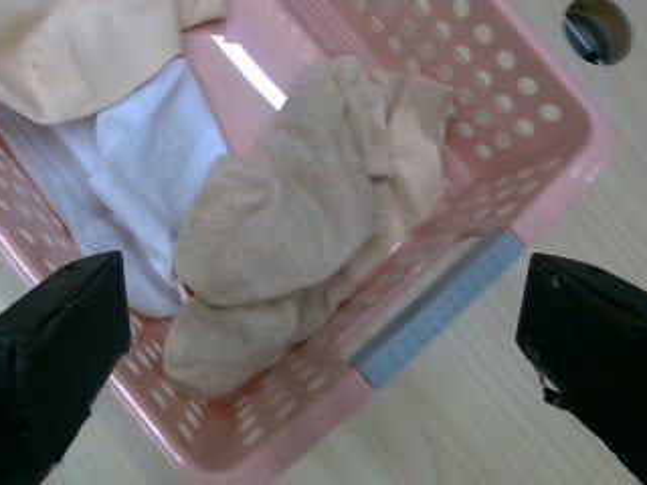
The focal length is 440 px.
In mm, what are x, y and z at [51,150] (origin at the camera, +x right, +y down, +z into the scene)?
(-136, -46, 208)

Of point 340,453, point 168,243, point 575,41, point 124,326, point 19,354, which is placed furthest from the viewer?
point 575,41

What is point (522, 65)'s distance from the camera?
0.19 m

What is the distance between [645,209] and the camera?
0.29m

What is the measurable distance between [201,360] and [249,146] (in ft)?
0.40

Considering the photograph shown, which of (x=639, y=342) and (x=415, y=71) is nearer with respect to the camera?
(x=639, y=342)

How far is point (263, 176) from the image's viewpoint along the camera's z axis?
214 millimetres

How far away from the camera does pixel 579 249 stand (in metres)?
0.28

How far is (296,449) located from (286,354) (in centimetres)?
6.9

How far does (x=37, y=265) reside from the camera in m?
0.14

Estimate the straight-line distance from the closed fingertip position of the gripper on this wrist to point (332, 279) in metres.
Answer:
0.11

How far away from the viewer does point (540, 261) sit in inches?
3.62

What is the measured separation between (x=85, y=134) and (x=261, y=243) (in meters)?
0.11

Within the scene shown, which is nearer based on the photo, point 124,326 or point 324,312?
point 124,326

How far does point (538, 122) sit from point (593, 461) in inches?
7.61

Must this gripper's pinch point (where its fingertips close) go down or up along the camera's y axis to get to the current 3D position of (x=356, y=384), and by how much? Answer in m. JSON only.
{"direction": "down", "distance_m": 0.042}

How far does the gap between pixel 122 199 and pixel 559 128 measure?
192 mm

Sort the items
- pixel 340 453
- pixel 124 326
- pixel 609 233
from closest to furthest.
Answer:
pixel 124 326, pixel 340 453, pixel 609 233

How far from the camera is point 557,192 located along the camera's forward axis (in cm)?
17.8

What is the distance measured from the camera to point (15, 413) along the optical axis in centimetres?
5.5

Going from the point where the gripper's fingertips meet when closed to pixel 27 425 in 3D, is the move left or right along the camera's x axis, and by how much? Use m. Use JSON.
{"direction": "left", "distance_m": 0.039}

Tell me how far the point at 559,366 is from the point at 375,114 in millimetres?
177

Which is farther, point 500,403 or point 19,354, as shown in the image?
point 500,403

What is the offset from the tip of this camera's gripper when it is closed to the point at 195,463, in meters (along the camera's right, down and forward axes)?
(-0.039, 0.065, 0.024)

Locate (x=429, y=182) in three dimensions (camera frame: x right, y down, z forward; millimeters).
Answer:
(56, -32, 242)

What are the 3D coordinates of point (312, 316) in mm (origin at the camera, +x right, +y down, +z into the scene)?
(-6, 36, 214)

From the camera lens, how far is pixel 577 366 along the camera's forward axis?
0.268ft
